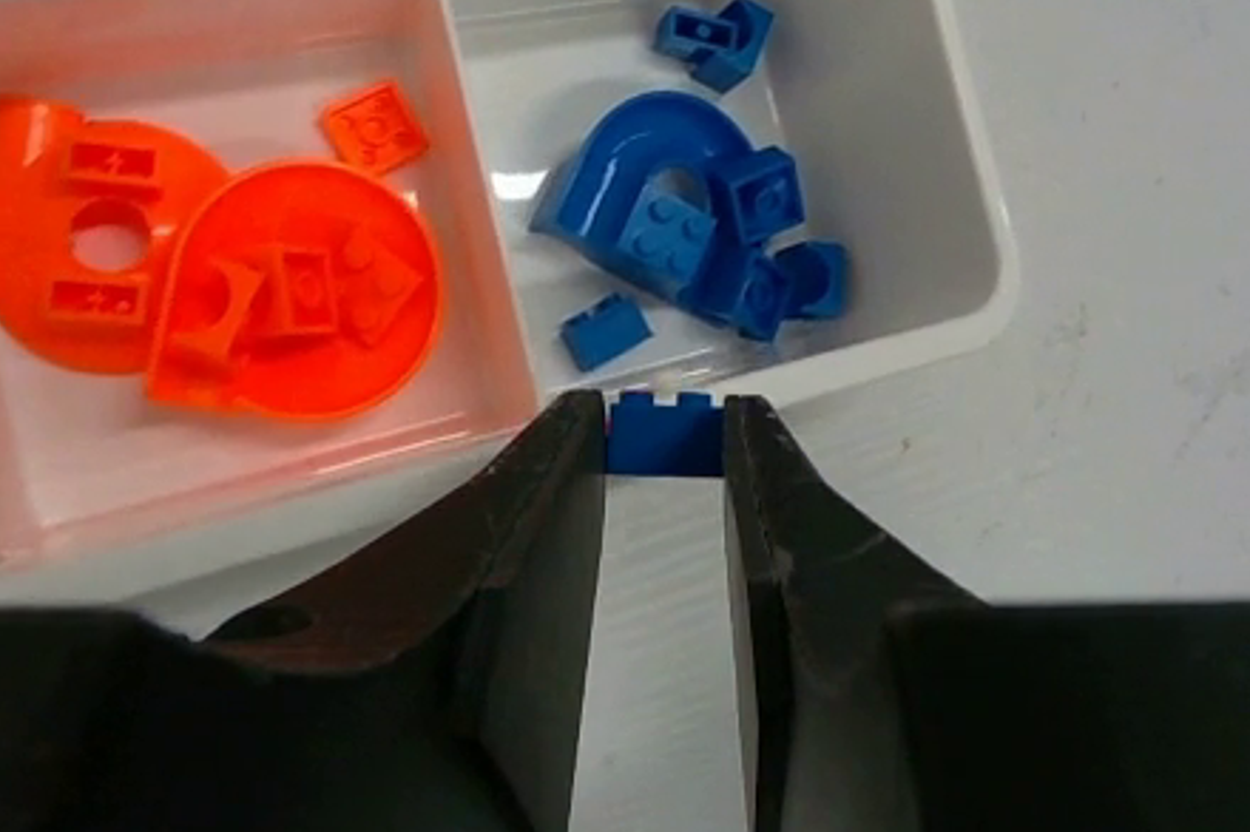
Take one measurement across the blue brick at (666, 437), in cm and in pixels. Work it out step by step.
Physical span ≈ 1.0 cm
Endpoints: (666, 404), (666, 475)
Span in the image = 475 - 404 = 71 px
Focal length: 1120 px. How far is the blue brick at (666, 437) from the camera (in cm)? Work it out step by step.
Depth = focal length × physical span / span in the image = 1120 × 1.0 / 71 = 15.8 cm
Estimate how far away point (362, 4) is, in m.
0.20
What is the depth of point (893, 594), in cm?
8.1
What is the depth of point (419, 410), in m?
0.22
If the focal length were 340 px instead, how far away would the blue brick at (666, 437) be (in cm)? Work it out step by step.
Depth = focal length × physical span / span in the image = 340 × 1.0 / 71 = 4.8 cm
